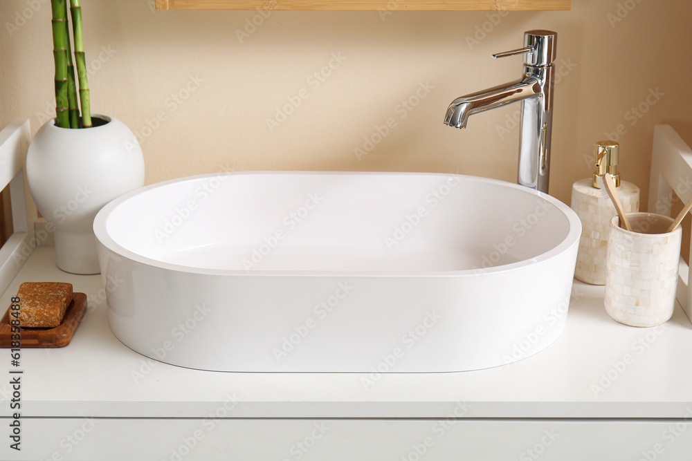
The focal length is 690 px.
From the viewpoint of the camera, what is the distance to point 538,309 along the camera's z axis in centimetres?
79

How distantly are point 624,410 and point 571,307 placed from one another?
208 millimetres

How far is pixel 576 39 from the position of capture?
105cm

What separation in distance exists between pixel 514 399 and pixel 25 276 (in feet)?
2.34

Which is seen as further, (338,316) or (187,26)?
(187,26)

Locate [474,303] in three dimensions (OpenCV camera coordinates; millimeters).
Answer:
(138, 79, 749)

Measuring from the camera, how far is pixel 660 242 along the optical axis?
2.74 feet

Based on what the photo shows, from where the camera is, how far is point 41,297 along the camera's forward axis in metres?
0.87

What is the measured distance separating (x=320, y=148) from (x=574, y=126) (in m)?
0.41

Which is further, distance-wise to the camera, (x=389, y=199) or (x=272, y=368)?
(x=389, y=199)

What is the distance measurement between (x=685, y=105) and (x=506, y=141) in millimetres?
276

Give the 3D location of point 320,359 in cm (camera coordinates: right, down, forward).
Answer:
(-3, 14, 77)

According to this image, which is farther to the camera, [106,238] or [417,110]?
[417,110]

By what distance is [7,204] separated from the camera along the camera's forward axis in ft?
3.77

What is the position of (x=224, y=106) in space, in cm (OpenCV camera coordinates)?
(-19, -20, 111)

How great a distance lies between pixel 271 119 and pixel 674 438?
72cm

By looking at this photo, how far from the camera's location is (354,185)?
106 cm

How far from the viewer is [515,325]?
776 millimetres

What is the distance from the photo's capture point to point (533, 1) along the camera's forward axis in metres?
0.96

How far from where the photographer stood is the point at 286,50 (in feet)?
3.53

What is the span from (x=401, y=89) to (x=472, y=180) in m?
0.19
